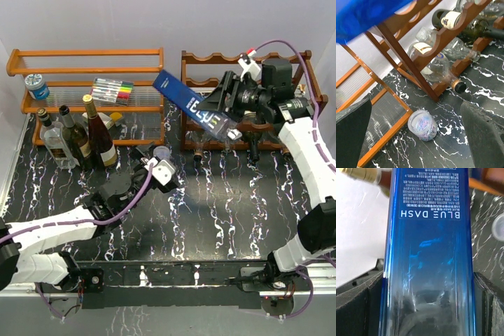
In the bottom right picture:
<question>Tell me the distance between the camera and the bottle at pixel <363, 172>.
A: 0.57 m B: 0.38 m</question>
<answer>B</answer>
<question>Tell me the distance between the camera and the spot at <472, 183>.
A: 0.27 m B: 0.49 m C: 0.88 m</question>
<answer>B</answer>
<question>Tell me the distance between the camera and the spot at <466, 278>.
A: 0.12 m B: 0.21 m C: 0.07 m</question>
<answer>A</answer>
<question>Tell me the distance between the camera and the spot at <396, 319>.
A: 0.12 m B: 0.06 m</question>
<answer>A</answer>
<question>Tell me the distance between the camera and the spot at <393, 299>.
A: 0.06 m B: 0.26 m C: 0.12 m D: 0.03 m</question>
<answer>C</answer>
<question>Tell me the distance between the camera and the spot at <426, 258>.
A: 0.26 m B: 0.13 m</question>
<answer>B</answer>
<question>Pick the farther one: the spot at <451, 227> or the spot at <484, 325>.
A: the spot at <484, 325> B: the spot at <451, 227></question>
<answer>B</answer>
